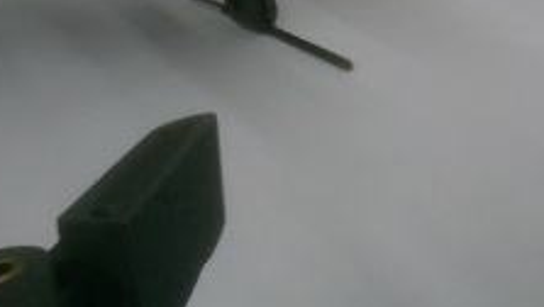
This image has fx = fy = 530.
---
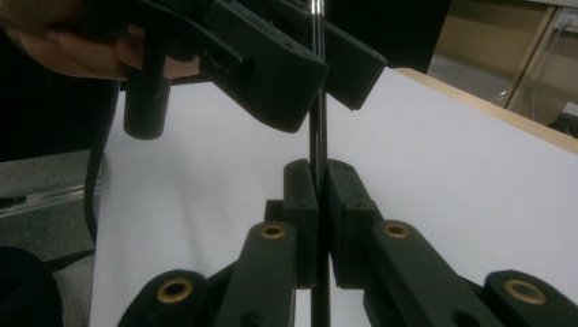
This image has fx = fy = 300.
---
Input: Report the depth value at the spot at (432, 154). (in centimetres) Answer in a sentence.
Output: That's 33.9 cm.
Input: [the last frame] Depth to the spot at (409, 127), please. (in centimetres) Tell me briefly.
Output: About 38.8 cm from the camera.
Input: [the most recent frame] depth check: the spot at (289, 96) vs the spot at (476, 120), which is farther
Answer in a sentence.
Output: I think the spot at (476, 120).
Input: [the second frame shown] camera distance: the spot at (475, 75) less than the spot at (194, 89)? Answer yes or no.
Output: No.
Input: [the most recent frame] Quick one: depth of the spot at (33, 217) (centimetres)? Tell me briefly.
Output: About 111.7 cm from the camera.
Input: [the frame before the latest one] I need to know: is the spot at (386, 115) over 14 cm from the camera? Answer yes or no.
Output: Yes.
